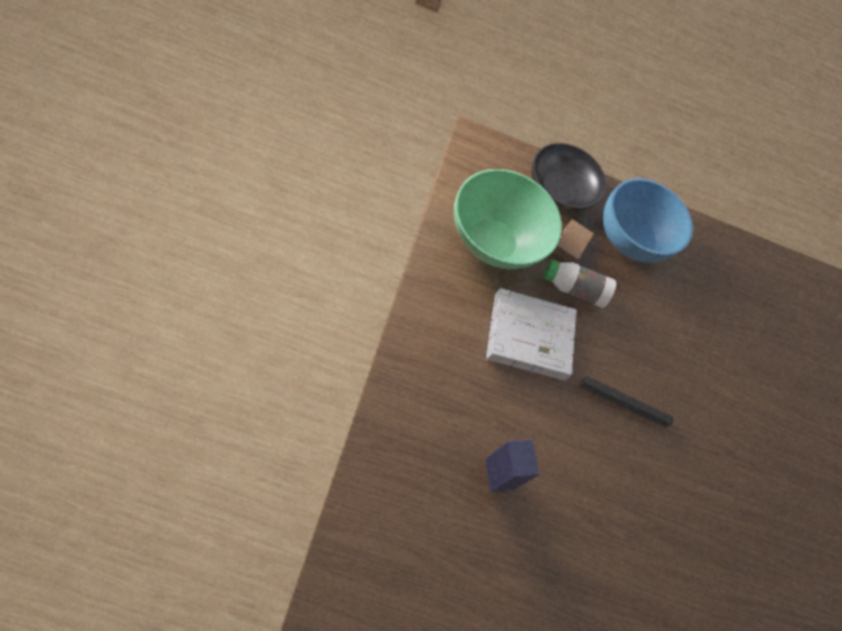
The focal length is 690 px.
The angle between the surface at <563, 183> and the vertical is 90°.
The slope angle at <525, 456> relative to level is 0°.
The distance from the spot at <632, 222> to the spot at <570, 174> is 12.9 cm.
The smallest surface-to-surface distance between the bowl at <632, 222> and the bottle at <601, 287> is 5.6 cm.
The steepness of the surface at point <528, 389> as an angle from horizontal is 0°.
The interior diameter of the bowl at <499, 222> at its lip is 15.7 cm.
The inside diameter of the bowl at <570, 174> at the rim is 12.2 cm.
